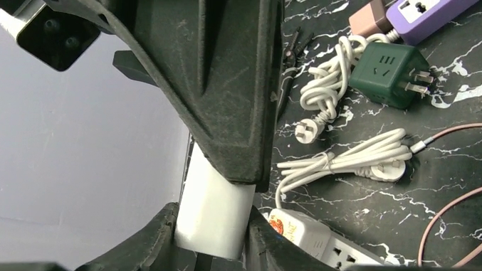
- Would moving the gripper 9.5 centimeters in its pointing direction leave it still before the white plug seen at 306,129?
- yes
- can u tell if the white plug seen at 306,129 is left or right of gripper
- right
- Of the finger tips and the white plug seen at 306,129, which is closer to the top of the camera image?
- the white plug seen at 306,129
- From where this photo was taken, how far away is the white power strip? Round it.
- 37 centimeters
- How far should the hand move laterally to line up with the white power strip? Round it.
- right 14 centimeters
